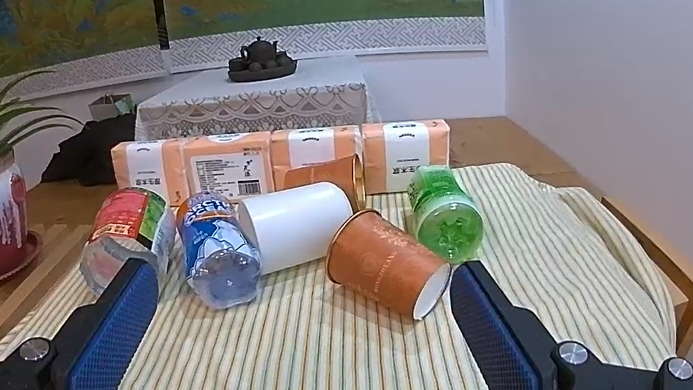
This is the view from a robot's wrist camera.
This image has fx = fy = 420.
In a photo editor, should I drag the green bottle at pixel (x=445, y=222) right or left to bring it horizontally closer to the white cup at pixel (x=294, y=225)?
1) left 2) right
1)
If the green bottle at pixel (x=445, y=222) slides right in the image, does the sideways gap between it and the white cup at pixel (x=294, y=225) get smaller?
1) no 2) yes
1)
